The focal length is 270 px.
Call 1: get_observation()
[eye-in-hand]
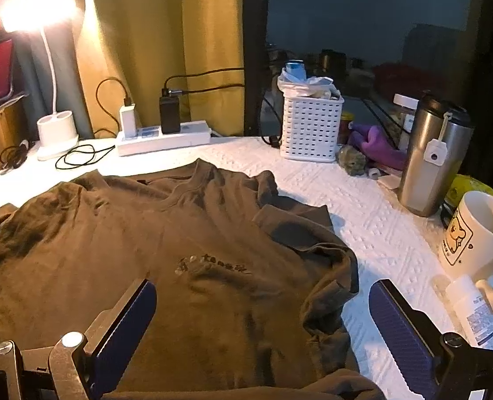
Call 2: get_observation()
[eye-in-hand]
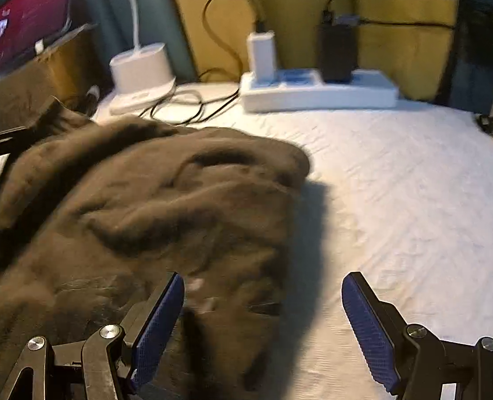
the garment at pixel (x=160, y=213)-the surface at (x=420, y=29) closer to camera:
the garment at pixel (x=160, y=213)
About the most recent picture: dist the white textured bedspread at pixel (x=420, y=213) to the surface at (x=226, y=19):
312 mm
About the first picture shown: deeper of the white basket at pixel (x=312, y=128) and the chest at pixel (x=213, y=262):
the white basket
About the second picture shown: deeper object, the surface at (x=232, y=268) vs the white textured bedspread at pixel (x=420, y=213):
the white textured bedspread at pixel (x=420, y=213)
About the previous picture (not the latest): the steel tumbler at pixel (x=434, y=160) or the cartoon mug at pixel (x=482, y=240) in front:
the cartoon mug
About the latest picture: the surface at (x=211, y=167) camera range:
167 mm
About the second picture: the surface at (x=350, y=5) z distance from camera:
249 mm
